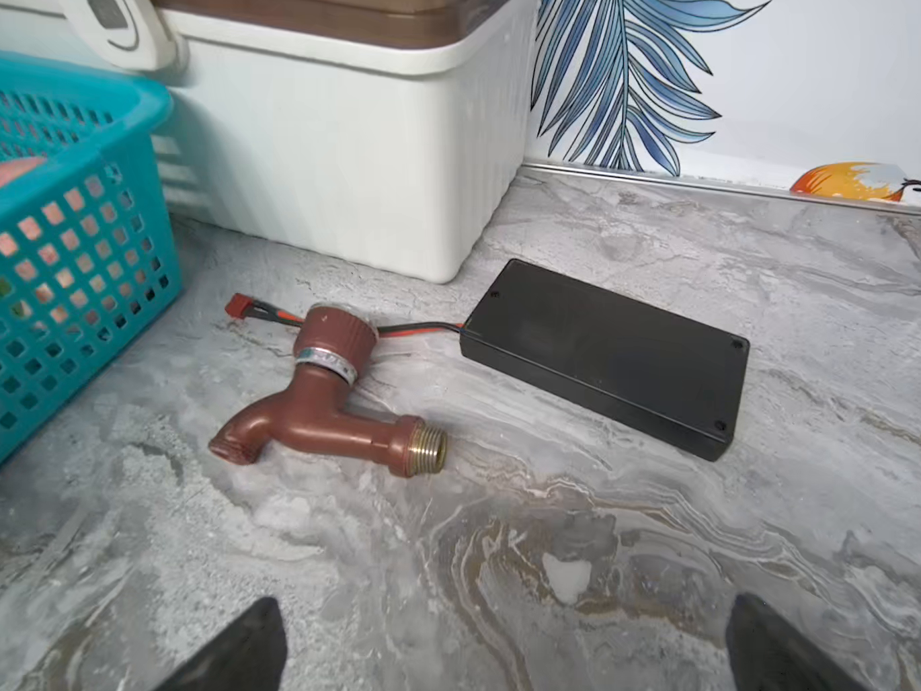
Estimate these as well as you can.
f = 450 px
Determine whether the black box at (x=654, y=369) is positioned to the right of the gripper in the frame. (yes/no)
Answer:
yes
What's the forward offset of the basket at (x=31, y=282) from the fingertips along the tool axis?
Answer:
about 12.2 centimeters
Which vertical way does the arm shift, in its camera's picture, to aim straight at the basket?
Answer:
up
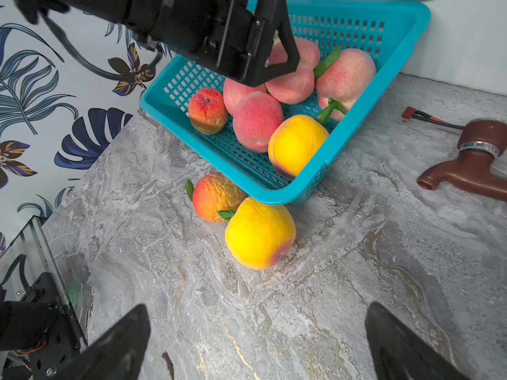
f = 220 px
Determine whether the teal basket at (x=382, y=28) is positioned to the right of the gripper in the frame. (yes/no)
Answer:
yes
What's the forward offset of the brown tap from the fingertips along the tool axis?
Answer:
about 15.6 centimeters
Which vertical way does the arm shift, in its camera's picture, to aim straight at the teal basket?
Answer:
up
